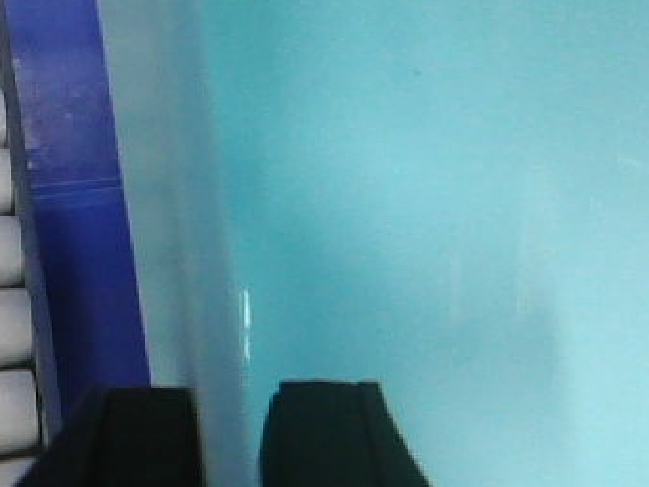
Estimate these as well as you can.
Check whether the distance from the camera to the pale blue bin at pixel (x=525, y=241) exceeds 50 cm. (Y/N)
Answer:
N
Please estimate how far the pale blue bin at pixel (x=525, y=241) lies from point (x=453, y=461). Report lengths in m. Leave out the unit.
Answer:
0.053
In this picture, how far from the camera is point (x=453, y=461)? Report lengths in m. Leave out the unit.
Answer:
0.224
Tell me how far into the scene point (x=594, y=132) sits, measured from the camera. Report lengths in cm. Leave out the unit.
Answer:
22.3
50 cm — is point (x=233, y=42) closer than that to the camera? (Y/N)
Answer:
Y
